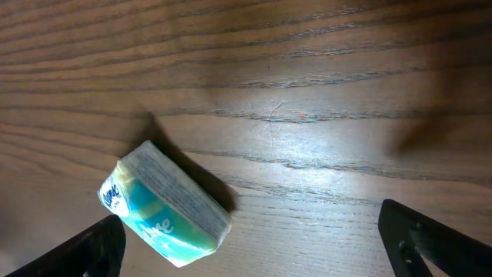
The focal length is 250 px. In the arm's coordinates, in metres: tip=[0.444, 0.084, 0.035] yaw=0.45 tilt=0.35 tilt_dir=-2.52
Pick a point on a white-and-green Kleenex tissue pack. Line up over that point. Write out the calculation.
White-and-green Kleenex tissue pack: pixel (149, 192)
Going straight down, the gripper lands at: (271, 167)
Error right in the picture ≈ -0.061 m
Error up in the picture ≈ -0.015 m
Picture right, in the arm's axes = (cos(yaw), sin(yaw)) = (cos(0.45), sin(0.45)) = (0.900, 0.435)
Picture up, in the arm's axes = (-sin(yaw), cos(yaw)) = (-0.435, 0.900)
Move = error right × picture right + error up × picture up = -0.061 × (0.900, 0.435) + (-0.015) × (-0.435, 0.900) = (-0.048, -0.040) m
Target = tip + move = (0.444, 0.084) + (-0.048, -0.040) = (0.396, 0.044) m
Length of the move = √((-0.048)² + (-0.040)²) = 0.062 m
Lined up already (within 0.02 m)? 0.062 ≥ 0.02, so no
